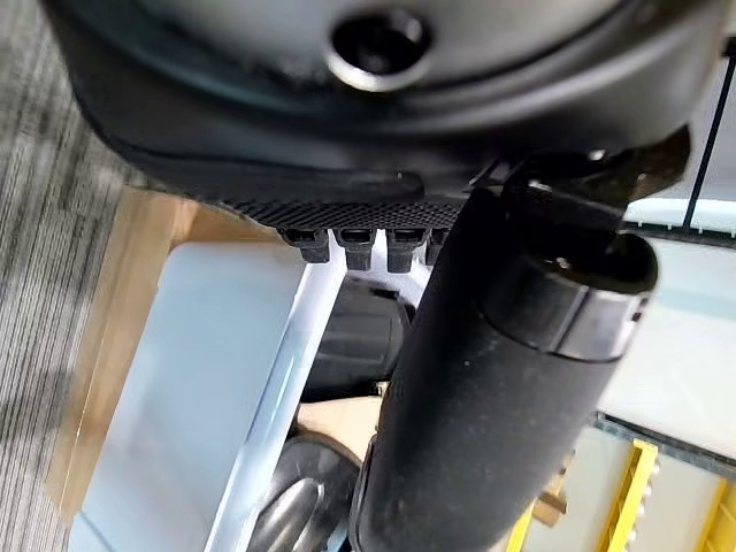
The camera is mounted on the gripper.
### Between the spot at (x=321, y=258) and the spot at (x=392, y=476), which is further from where the shot was taken? Answer in a sentence.
The spot at (x=321, y=258), it's more distant.

### How far is the spot at (x=403, y=183) from where the picture was taken? No need to be exact. Tell me briefly.
Approximately 0.06 m.

### Where along the depth axis is the spot at (x=286, y=427), counting from the camera? No need to be exact. Answer in a sentence.
The spot at (x=286, y=427) sits about 0.29 m away.

### Estimate how far from the lens the spot at (x=30, y=31) is. No need to be exact. Tell me briefly.
0.40 m from the camera.

### Is the gap between the camera and the spot at (x=100, y=520) smaller than 0.2 m? Answer yes or no.
no

